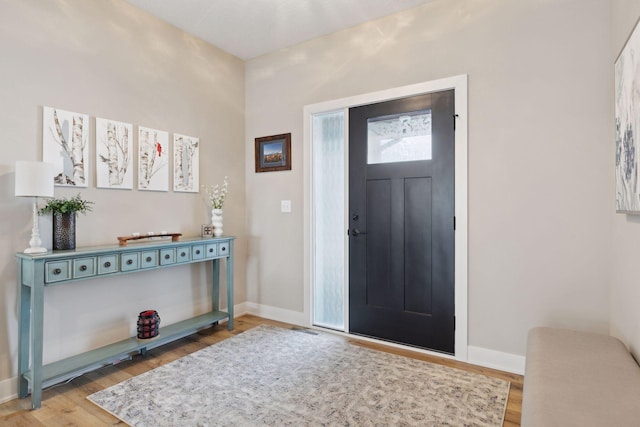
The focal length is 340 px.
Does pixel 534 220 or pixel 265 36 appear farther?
pixel 265 36

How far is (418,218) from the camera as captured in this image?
279 cm

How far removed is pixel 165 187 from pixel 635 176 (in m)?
3.16

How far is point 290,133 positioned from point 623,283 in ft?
9.31

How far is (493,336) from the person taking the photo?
2.50 metres

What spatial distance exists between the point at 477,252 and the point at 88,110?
3075 mm

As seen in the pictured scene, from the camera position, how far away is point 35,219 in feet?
6.91

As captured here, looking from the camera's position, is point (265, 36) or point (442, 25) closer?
point (442, 25)

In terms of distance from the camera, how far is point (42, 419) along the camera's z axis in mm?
1894

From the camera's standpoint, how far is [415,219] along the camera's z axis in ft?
9.18

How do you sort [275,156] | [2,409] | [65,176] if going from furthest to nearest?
[275,156] > [65,176] > [2,409]

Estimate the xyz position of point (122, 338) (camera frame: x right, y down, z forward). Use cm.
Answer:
(-157, 99, 273)

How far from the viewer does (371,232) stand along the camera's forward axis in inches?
119

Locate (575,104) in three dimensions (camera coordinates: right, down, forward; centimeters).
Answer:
(166, -71, 222)

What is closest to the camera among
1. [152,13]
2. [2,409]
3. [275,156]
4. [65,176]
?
[2,409]

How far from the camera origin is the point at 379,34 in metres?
2.98

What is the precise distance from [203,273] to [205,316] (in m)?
0.42

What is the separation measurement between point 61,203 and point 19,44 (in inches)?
40.9

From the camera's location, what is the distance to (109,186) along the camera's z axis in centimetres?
264

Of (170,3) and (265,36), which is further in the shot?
(265,36)

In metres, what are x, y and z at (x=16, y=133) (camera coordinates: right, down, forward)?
(-1.92, -0.51, 2.17)

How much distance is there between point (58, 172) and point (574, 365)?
316cm

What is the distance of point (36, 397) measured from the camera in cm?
199
